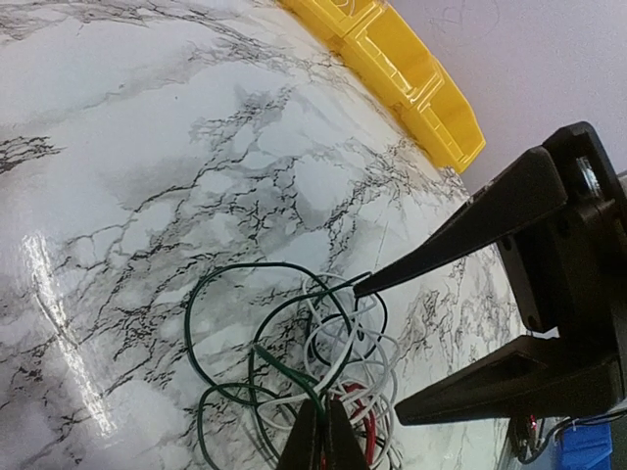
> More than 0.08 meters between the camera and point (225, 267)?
yep
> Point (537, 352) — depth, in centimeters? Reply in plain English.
Seen from the camera, point (537, 352) lies at a depth of 10.3 centimeters.
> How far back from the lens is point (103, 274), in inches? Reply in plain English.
From the viewpoint of this photo, point (103, 274) is 4.3 inches away.
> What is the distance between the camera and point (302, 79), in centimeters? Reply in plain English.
Point (302, 79) is at a depth of 27.7 centimeters.
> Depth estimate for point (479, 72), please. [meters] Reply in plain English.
Seen from the camera, point (479, 72) lies at a depth of 0.509 meters.
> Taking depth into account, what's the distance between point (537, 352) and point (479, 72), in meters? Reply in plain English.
Going straight from point (537, 352) to point (479, 72) covers 0.579 meters.
